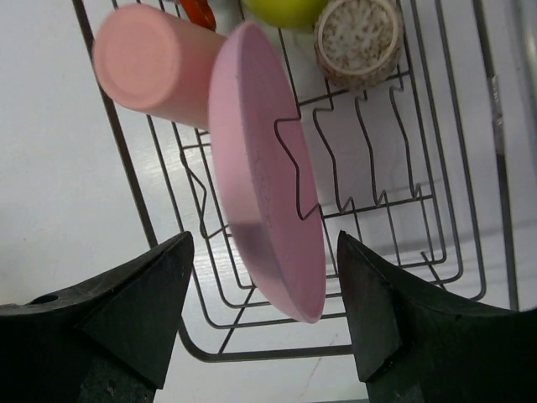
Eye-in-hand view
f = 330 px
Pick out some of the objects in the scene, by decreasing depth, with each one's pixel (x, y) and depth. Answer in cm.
black wire dish rack: [427, 225], 31.9 cm
patterned ceramic cup: [358, 44], 25.1 cm
pink cup: [148, 60], 19.4 cm

